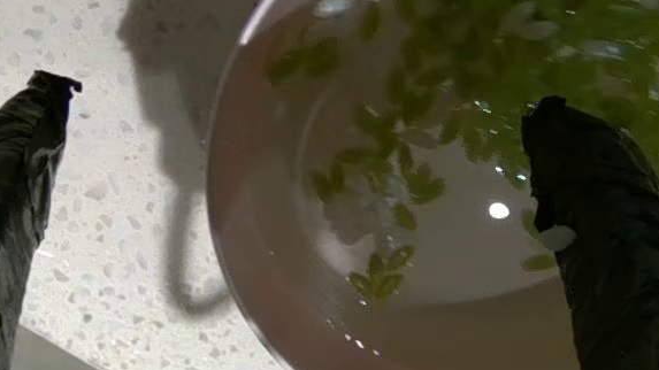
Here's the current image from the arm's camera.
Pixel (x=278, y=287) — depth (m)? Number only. 0.166
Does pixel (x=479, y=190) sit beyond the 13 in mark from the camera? No.
